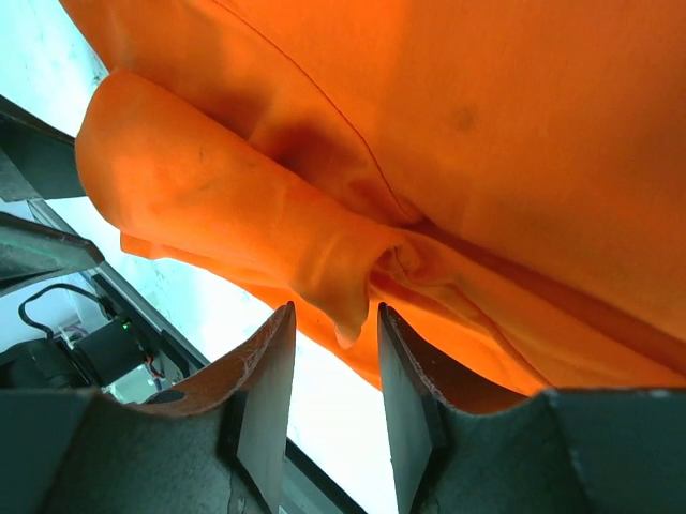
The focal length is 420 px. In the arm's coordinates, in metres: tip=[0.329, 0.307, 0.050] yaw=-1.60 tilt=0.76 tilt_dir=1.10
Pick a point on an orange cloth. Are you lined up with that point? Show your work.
Orange cloth: at (467, 165)
Spot straight below the gripper: (374, 286)
Error right in the picture ≈ 0.028 m
Error up in the picture ≈ 0.055 m
Picture right, in the arm's axes = (cos(yaw), sin(yaw)) = (cos(-1.60), sin(-1.60)) = (-0.029, -1.000)
Picture up, in the arm's axes = (-sin(yaw), cos(yaw)) = (1.000, -0.029)
Move = error right × picture right + error up × picture up = 0.028 × (-0.029, -1.000) + 0.055 × (1.000, -0.029) = (0.054, -0.030) m
Target = tip + move = (0.329, 0.307) + (0.054, -0.030) = (0.383, 0.277) m
Distance to move = √(0.054² + (-0.030)²) = 0.062 m
Lined up (within 0.02 m)? 0.062 ≥ 0.02, so no
